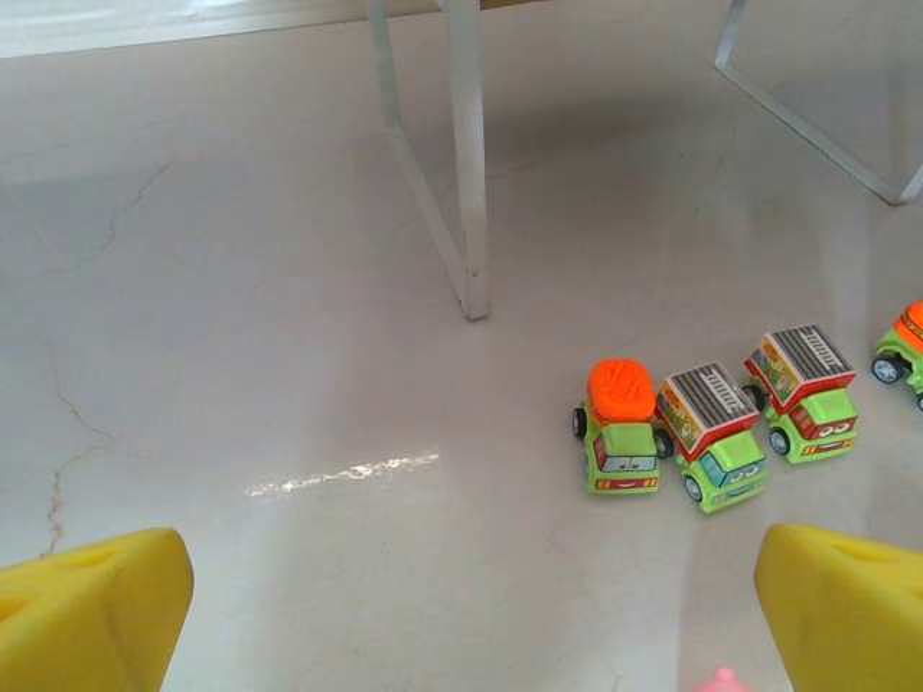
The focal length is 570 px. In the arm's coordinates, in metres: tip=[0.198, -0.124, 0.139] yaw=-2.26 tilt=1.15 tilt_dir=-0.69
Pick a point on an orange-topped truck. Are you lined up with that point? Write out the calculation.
Orange-topped truck: pixel (623, 426)
Where the gripper would land if lowered vertically: below the picture
Offset right in the picture: about 0.062 m
Offset up in the picture: about 0.087 m
Picture right, in the arm's axes = (cos(yaw), sin(yaw)) = (cos(-2.26), sin(-2.26)) = (-0.636, -0.772)
Picture up, in the arm's axes = (-sin(yaw), cos(yaw)) = (0.772, -0.636)
Move = offset right * picture right + offset up * picture up = 0.062 * (-0.636, -0.772) + 0.087 * (0.772, -0.636) = (0.028, -0.103) m
New position = tip + move = (0.198, -0.124) + (0.028, -0.103) = (0.226, -0.227) m
Distance to move = sqrt(0.028^2 + (-0.103)^2) = 0.107 m
Lined up (within 0.02 m)? 0.107 >= 0.02, so no
